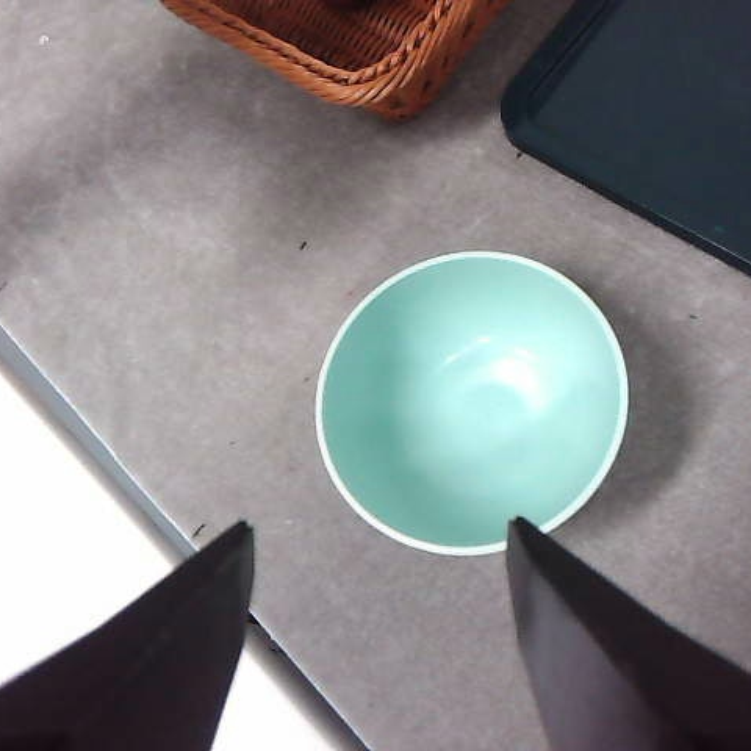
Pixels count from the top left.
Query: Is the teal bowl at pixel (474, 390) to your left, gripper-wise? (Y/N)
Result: N
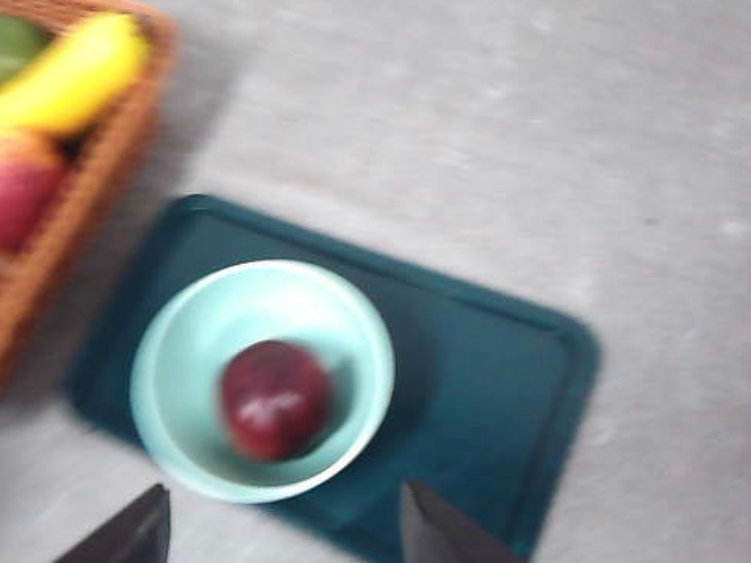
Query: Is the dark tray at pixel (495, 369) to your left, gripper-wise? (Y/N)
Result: N
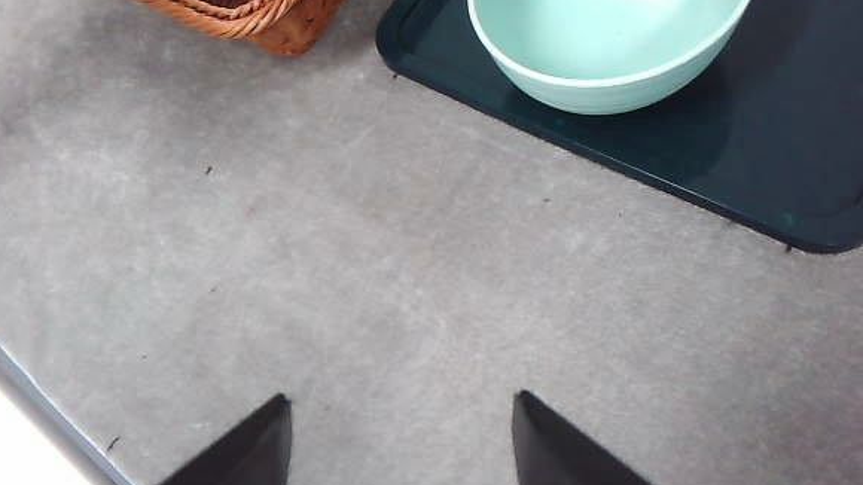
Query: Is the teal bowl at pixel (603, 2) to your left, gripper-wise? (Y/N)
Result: N
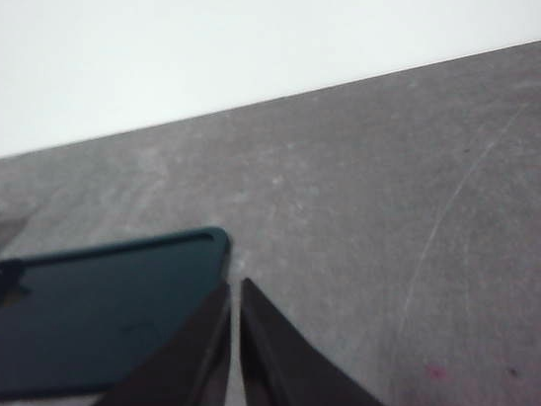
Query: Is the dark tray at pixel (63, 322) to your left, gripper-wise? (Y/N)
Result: Y
